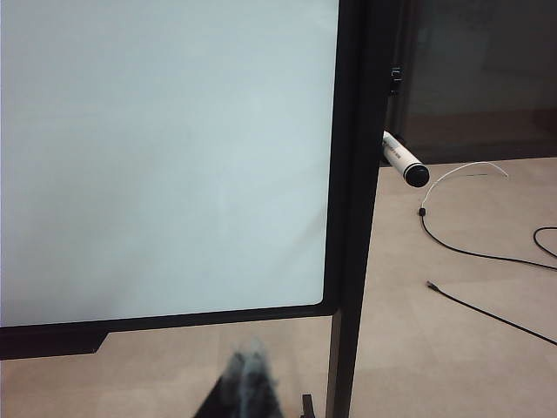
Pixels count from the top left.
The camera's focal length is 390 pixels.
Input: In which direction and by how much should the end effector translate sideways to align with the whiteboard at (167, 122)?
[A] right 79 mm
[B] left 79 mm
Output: B
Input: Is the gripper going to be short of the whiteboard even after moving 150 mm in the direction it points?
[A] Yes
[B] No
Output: A
